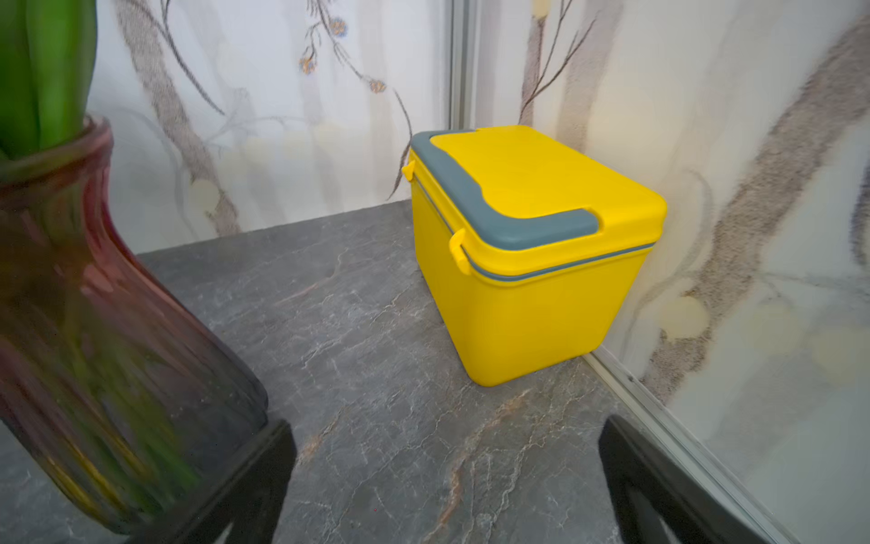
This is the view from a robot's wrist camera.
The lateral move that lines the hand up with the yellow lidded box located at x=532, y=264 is 0.057 m to the right.
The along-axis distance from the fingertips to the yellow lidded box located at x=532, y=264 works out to 0.116 m.
